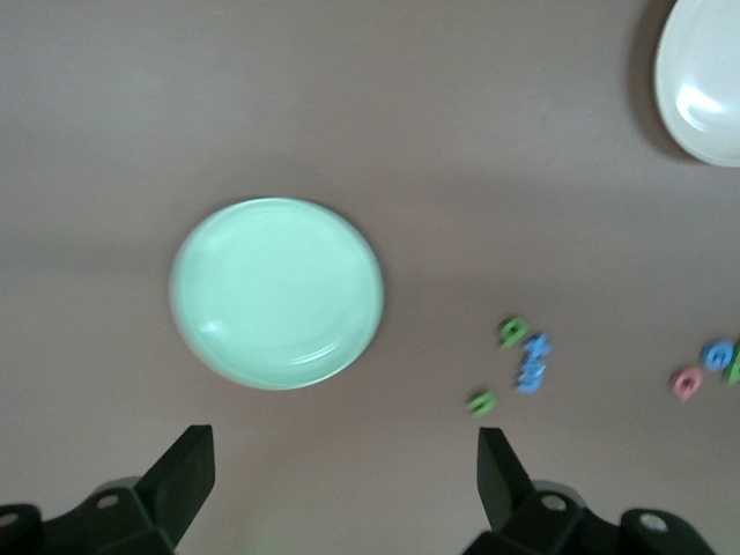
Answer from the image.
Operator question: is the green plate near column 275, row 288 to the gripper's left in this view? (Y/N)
Y.

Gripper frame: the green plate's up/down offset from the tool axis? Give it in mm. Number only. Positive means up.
+30

